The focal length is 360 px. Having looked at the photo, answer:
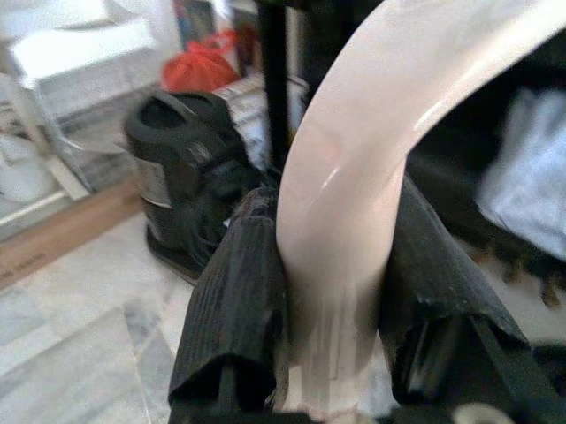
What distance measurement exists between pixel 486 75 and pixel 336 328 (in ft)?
0.197

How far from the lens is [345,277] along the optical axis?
0.202 feet

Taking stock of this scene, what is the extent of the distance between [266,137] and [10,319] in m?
0.786

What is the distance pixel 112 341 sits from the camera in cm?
80.6

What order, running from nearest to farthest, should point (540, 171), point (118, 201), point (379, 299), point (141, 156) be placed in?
point (379, 299)
point (540, 171)
point (141, 156)
point (118, 201)

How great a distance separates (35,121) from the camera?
1.103m

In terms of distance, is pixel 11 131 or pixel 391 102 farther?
pixel 11 131

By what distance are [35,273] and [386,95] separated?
43.46 inches

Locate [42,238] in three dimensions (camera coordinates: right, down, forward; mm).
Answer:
(-622, 83, 913)

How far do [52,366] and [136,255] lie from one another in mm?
304

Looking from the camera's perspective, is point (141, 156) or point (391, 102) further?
point (141, 156)

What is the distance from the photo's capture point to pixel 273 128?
0.958m

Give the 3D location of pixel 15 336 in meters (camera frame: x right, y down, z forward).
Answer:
(-0.618, 0.302, 0.820)

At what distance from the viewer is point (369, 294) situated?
0.066 meters

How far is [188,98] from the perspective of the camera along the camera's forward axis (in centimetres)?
84.0

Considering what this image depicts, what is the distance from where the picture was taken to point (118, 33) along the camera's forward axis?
90.6 cm

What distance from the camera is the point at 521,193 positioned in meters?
0.413
